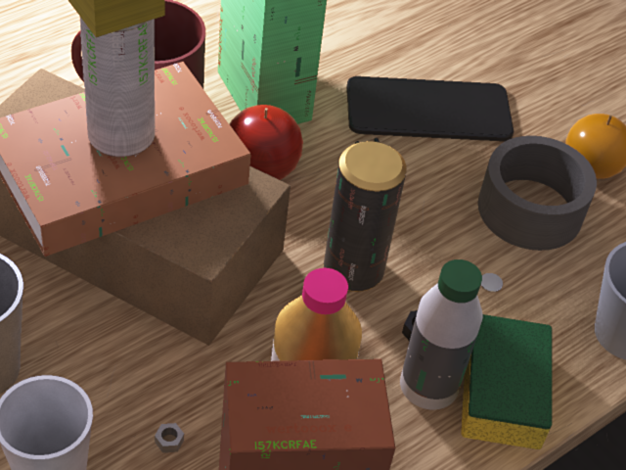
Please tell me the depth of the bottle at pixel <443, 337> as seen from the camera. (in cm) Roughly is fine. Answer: 89 centimetres
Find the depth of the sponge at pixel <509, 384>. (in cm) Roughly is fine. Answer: 94 centimetres
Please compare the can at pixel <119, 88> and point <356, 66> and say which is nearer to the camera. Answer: the can at pixel <119, 88>
